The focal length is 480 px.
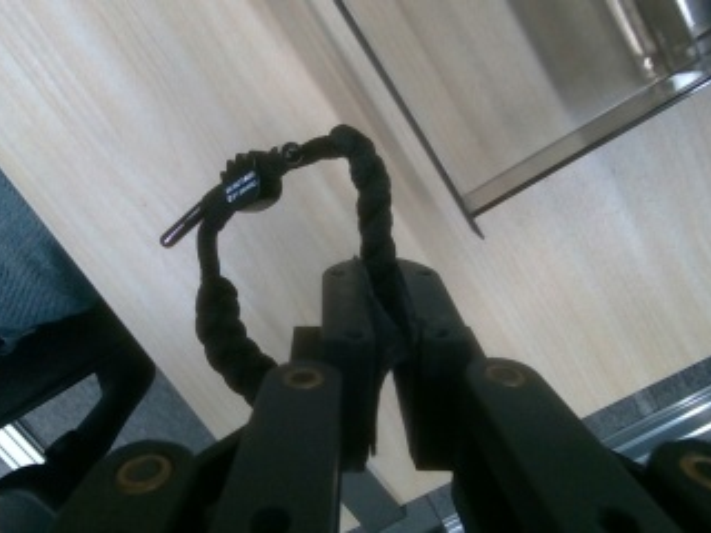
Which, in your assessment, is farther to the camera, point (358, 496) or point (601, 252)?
point (358, 496)

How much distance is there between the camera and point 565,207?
185 millimetres

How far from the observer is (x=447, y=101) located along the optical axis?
17.7 centimetres

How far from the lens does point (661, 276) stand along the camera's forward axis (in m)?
0.19

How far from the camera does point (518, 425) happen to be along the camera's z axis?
0.06m

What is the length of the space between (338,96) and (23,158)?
5.21 inches

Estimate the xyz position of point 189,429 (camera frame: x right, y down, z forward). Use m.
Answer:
(-0.304, 0.300, 0.870)

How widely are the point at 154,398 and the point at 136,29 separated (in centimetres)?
79.9

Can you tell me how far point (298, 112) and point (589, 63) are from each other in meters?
0.10

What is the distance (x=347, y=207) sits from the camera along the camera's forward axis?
0.19 meters

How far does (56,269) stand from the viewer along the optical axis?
0.25 metres

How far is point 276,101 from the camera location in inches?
7.10

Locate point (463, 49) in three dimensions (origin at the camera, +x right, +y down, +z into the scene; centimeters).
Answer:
(3.8, -7.7, 17.2)

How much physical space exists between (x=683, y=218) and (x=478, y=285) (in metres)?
0.08

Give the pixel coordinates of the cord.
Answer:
(365, 194)

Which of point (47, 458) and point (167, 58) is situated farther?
point (47, 458)

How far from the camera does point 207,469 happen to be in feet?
0.20

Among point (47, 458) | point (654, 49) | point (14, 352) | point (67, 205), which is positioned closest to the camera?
point (654, 49)
